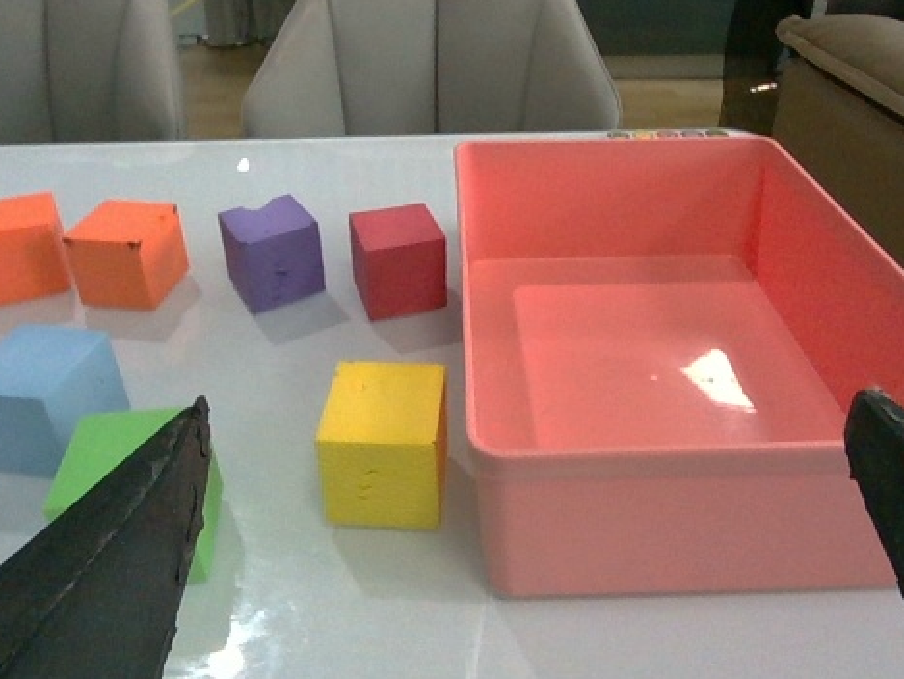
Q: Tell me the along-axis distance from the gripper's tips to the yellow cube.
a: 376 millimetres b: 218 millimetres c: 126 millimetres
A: b
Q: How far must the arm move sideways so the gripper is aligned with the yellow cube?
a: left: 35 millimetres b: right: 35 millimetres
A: a
